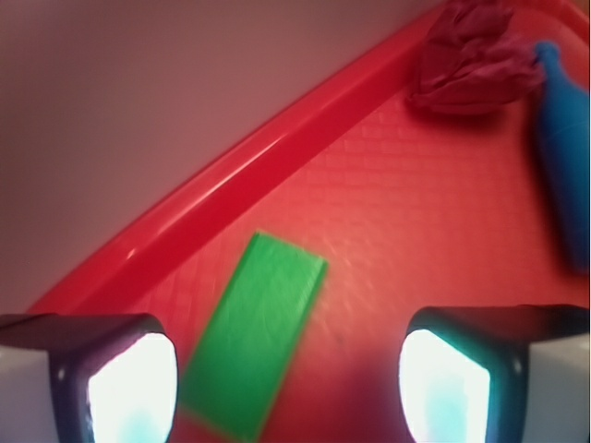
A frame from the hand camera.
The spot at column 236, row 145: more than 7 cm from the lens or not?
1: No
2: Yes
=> 2
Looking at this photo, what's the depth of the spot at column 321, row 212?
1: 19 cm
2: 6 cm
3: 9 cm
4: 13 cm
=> 4
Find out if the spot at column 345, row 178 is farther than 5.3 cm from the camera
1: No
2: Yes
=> 2
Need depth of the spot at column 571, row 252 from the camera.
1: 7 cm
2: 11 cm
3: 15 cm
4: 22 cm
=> 2
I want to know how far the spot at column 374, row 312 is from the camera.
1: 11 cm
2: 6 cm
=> 1
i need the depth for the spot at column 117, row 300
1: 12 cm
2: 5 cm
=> 1
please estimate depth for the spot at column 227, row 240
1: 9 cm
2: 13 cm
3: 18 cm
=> 2
